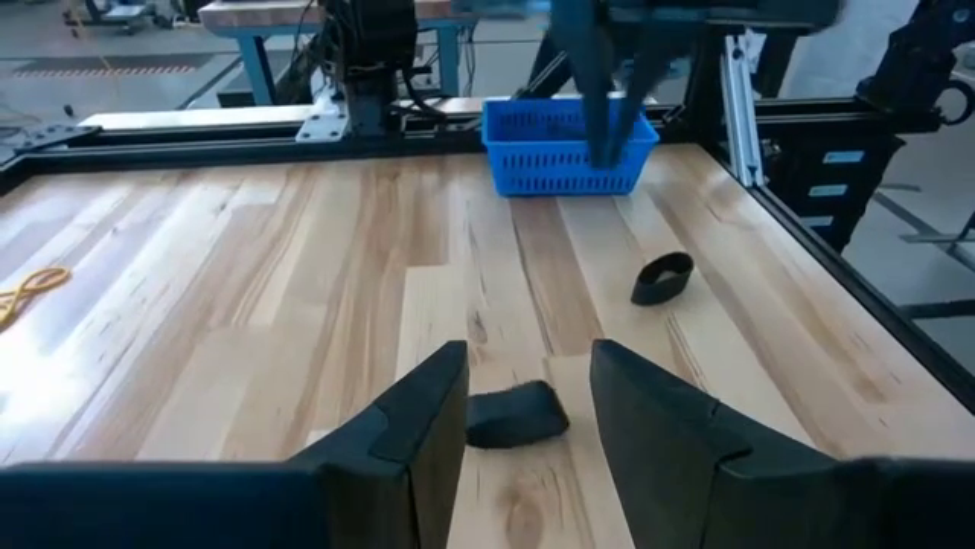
Robot self-check: advance 31 cm in gripper direction; still short of the blue basket at (x=533, y=128)? Yes or no? yes
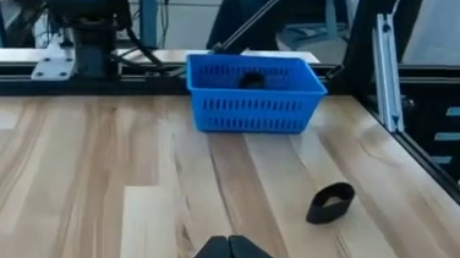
Robot self-check: advance 15 cm in gripper direction; still short of the blue basket at (x=272, y=109)? Yes or no? yes
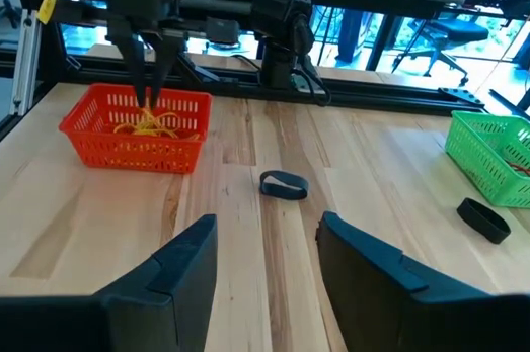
Robot self-check: advance 18 cm in gripper direction; still short of the black clamp at (x=478, y=215)? Yes or no? yes
